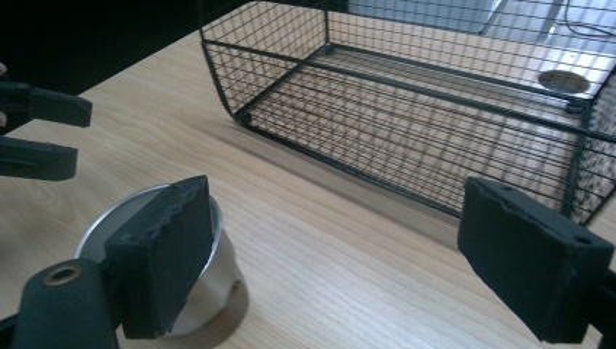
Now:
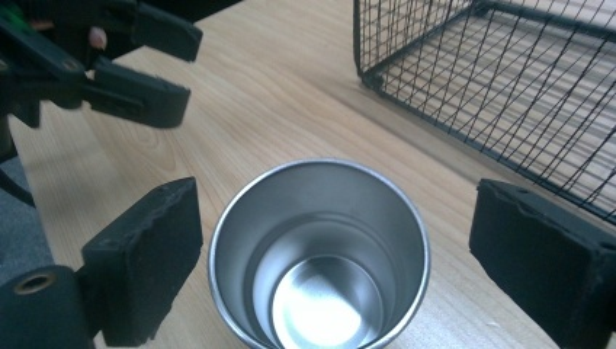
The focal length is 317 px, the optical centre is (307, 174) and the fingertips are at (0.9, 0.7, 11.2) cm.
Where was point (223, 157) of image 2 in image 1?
[118, 202]
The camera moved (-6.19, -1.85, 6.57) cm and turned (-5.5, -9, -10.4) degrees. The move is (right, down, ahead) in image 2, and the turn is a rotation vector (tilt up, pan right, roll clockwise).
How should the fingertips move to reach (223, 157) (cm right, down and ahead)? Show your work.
Same point in image 1: (118, 202)
Lens distortion: small
Without the rotation = (118, 202) rotated by (5.5, 9, 10.4) degrees = (181, 143)
Shift in x = 181 − 223 = -42 px
Pixels from centre = 181 − 307 = -126 px
Depth = (focal length × move right − pixels from centre × move ahead) / shift = (317 × (-6.19) − (-126) × 6.57) / (-42) = (-1962.23 − (-827.82)) / (-42) = -1134.41 / (-42) = 27.0 cm
Right of the camera = (x − centre x) × depth / focal length = (223 − 307) × 27.0 / 317 = -7.2 cm
Down from the camera = (y − centre y) × depth / focal length = (157 − 174) × 27.0 / 317 = -1.4 cm
Offset = (right, down, depth) − fingertips = (-7.2, -1.4, 27.0) − (0.9, 0.7, 11.2) = (-8.1, -2.1, 15.8) cm
If I closed now, would that point be between the fingertips? no
